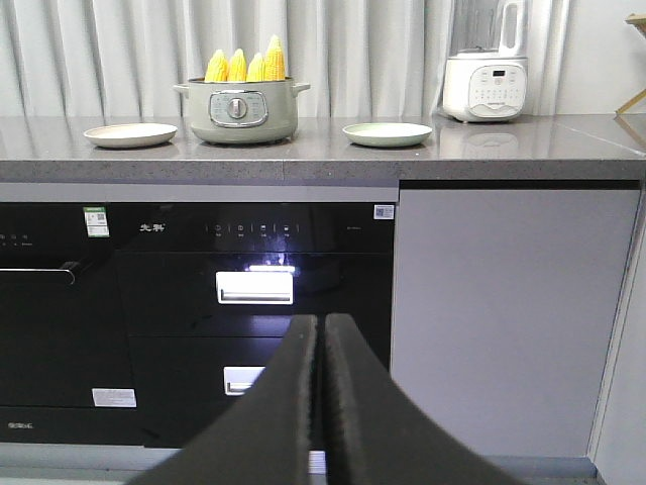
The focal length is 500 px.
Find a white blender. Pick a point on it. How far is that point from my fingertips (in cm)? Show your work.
Where the fingertips would meet: pixel (323, 353), depth ≈ 12.0 cm
White blender: pixel (486, 76), depth ≈ 130.3 cm
Ahead = object depth − fingertip depth = 130.3 − 12.0 = 118.3 cm
Right of the fingertips ≈ 41.9 cm
Down from the fingertips ≈ -42.2 cm
Straight-line distance = √(ahead² + right² + down²) = √(118.3² + 41.9² + (-42.2)²) = 132.4 cm
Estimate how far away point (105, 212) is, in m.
1.030
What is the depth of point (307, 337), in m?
0.102
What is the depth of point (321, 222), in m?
1.020
